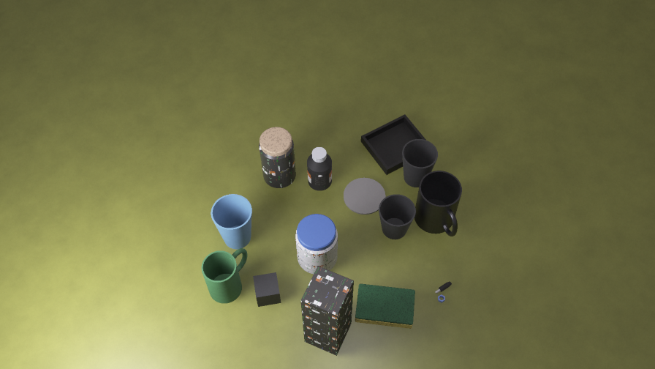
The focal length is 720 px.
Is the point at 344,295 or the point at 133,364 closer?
the point at 344,295

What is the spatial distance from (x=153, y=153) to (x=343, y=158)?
1.405 ft

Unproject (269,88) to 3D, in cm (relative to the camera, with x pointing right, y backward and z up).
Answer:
(-13.8, -171.8, 22.7)

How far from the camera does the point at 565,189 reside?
156.4 centimetres

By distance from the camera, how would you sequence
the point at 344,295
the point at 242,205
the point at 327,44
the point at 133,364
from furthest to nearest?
the point at 327,44
the point at 242,205
the point at 133,364
the point at 344,295

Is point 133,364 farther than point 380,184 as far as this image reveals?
No

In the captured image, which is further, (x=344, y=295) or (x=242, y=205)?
(x=242, y=205)

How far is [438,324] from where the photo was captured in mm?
1402

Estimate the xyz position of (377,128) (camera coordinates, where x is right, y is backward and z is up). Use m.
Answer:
(0.113, -1.628, 0.126)

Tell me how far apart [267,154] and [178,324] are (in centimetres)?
37.8

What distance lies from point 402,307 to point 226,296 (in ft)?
1.116

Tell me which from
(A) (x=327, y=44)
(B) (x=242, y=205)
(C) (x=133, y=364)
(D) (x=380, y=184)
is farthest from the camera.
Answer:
(A) (x=327, y=44)

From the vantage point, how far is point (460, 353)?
1.372 m

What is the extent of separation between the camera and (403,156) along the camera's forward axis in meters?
1.501

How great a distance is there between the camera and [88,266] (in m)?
1.473

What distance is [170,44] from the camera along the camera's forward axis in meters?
1.796

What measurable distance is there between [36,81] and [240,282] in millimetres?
755

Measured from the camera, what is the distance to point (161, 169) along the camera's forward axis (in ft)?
5.243

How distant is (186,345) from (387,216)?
48.2 centimetres

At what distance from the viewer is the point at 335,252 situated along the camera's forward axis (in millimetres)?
1418

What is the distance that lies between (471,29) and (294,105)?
0.501 meters

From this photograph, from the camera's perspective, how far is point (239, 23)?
1.834 m

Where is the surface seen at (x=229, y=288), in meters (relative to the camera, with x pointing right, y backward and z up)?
(-0.188, -1.379, -0.199)
